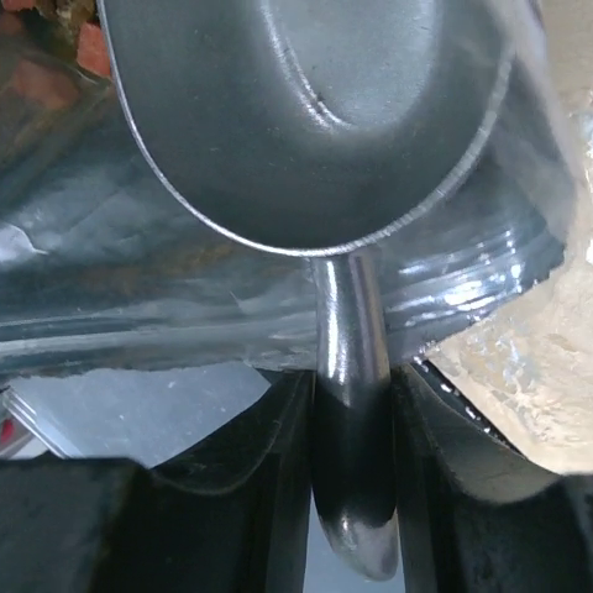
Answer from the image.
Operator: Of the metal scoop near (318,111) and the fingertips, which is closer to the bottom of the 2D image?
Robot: The fingertips.
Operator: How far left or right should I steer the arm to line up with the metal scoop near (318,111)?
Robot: 7 mm left.
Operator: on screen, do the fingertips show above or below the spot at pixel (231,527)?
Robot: Above.
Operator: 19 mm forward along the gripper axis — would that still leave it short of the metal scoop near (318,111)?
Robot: Yes.
